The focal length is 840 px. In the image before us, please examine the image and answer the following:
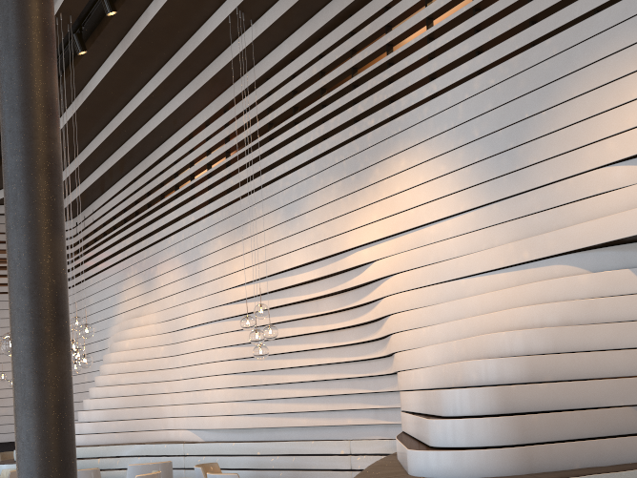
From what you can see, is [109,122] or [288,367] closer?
[288,367]

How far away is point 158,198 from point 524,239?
815 centimetres

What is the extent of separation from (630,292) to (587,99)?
54.6 inches

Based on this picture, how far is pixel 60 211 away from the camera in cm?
553

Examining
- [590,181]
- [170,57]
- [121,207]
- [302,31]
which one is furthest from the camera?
[121,207]

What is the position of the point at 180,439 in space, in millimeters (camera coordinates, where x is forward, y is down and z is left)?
(11935, 2899, 2005)

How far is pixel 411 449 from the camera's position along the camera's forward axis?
5106 mm

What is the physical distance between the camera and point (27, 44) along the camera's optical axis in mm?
5593

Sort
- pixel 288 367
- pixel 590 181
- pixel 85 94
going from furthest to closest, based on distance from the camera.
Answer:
pixel 85 94 → pixel 288 367 → pixel 590 181

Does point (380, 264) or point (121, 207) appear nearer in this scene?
point (380, 264)

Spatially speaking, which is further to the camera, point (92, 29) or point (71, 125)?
point (71, 125)

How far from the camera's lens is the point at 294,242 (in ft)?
30.8

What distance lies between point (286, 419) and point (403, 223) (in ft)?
11.7

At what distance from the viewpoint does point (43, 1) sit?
5726 millimetres

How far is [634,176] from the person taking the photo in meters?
5.70

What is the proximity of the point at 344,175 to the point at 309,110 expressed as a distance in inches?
43.3

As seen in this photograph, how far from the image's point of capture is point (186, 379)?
40.0ft

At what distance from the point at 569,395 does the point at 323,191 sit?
4.31m

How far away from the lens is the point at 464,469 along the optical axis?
15.7 ft

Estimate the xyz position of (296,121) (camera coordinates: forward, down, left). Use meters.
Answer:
(9.65, -1.29, 0.25)

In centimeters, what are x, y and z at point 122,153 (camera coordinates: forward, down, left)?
(1353, -134, 310)

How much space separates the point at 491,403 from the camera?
16.6ft

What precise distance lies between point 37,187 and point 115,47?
5.89 meters
